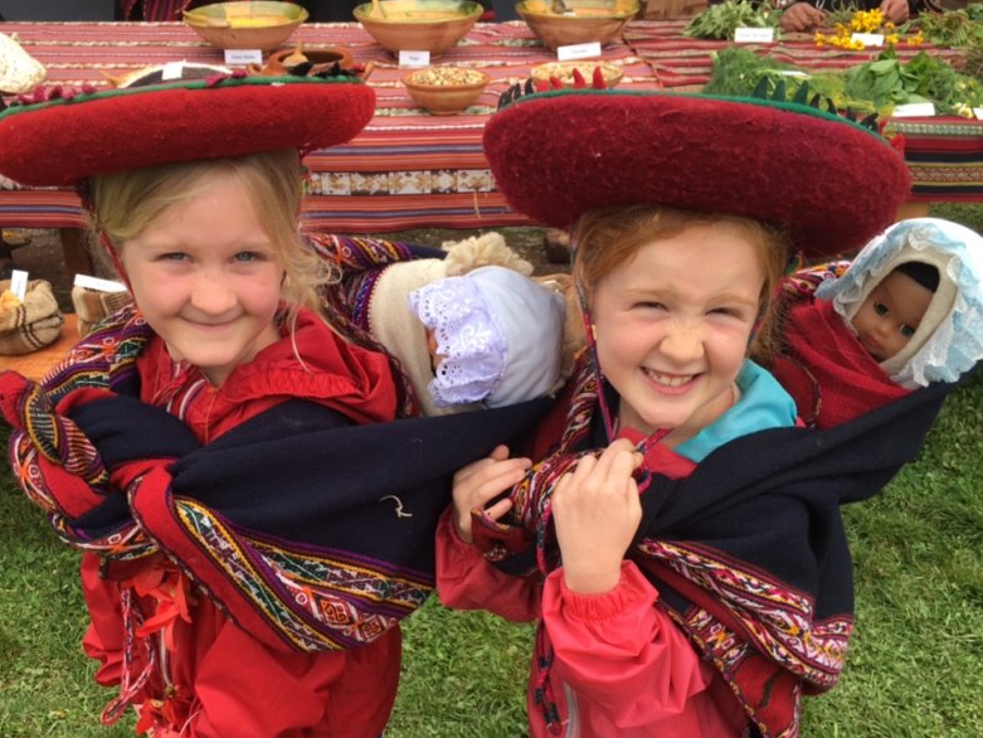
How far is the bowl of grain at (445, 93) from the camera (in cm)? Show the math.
Edges: (401, 80), (488, 80)
Real size ≈ 30.2 cm
Apparent size = 488 − 401 = 87 px
Focal length ≈ 990 px
Distance from the camera = focal length × real size / apparent size = 990 × 30.2 / 87 = 343.7 cm
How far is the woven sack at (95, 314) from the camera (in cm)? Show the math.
Edges: (72, 302), (130, 302)
Real size ≈ 17.7 cm
Apparent size = 130 − 72 = 58 px
Distance from the camera = focal length × real size / apparent size = 990 × 17.7 / 58 = 302.1 cm
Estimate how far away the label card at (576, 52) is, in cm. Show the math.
Edges: (556, 54), (601, 49)
Real size ≈ 18.8 cm
Apparent size = √((601 − 556)² + (54 − 49)²) = 45 px
Distance from the camera = focal length × real size / apparent size = 990 × 18.8 / 45 = 413.6 cm
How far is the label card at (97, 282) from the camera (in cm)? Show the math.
Edges: (73, 280), (127, 289)
Real size ≈ 16.6 cm
Apparent size = √((127 − 73)² + (289 − 280)²) = 55 px
Distance from the camera = focal length × real size / apparent size = 990 × 16.6 / 55 = 298.8 cm
